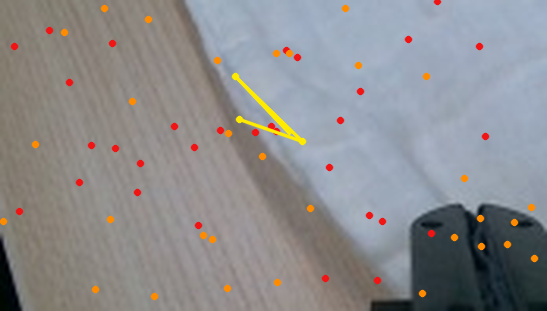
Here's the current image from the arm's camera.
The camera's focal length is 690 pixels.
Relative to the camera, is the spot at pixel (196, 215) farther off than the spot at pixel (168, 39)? No
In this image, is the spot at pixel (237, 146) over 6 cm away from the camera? Yes
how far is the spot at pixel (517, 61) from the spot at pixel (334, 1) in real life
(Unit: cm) 4.3
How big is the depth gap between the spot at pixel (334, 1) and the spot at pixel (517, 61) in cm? 2.3
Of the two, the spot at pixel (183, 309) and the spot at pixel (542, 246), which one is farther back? spot at pixel (183, 309)
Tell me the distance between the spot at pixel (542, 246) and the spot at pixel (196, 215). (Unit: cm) 7.7
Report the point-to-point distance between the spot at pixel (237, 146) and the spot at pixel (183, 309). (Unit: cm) 3.5
